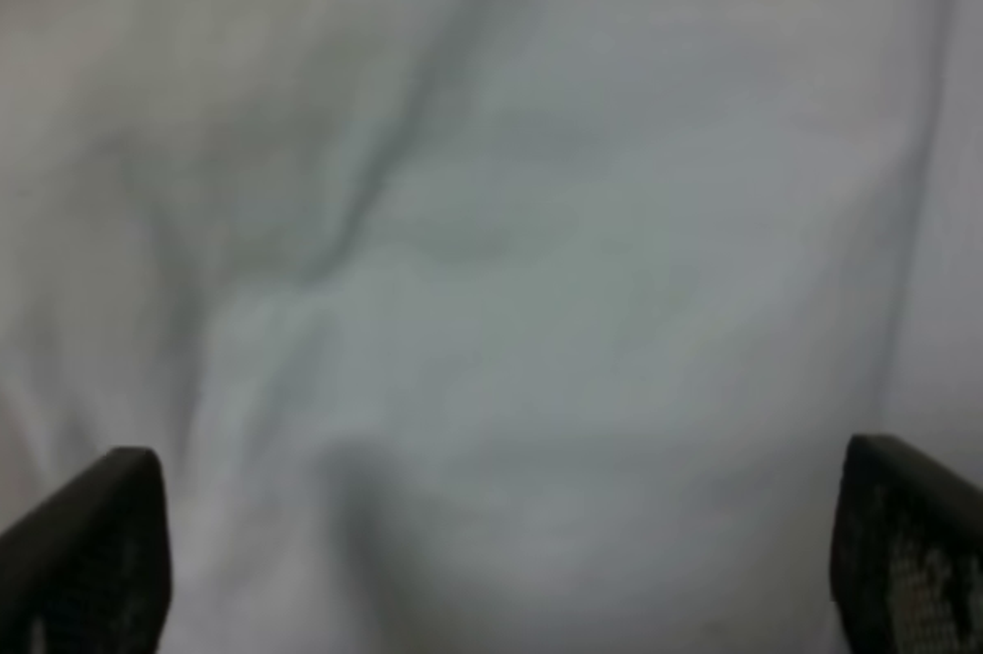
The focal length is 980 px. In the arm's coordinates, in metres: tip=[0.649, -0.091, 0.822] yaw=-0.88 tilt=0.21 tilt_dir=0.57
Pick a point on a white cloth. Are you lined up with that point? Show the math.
White cloth: at (478, 228)
Where the gripper would land: (470, 365)
Gap right in the picture ≈ 0.002 m
Gap up in the picture ≈ 0.026 m
Picture right, in the arm's axes = (cos(yaw), sin(yaw)) = (cos(-0.88), sin(-0.88)) = (0.637, -0.771)
Picture up, in the arm's axes = (-sin(yaw), cos(yaw)) = (0.771, 0.637)
Move = gap right × picture right + gap up × picture up = 0.002 × (0.637, -0.771) + 0.026 × (0.771, 0.637) = (0.021, 0.015) m
Goal = tip + move = (0.649, -0.091) + (0.021, 0.015) = (0.670, -0.076) m
Length of the move = √(0.021² + 0.015²) = 0.026 m
Lined up (within 0.02 m)? 0.026 ≥ 0.02, so no
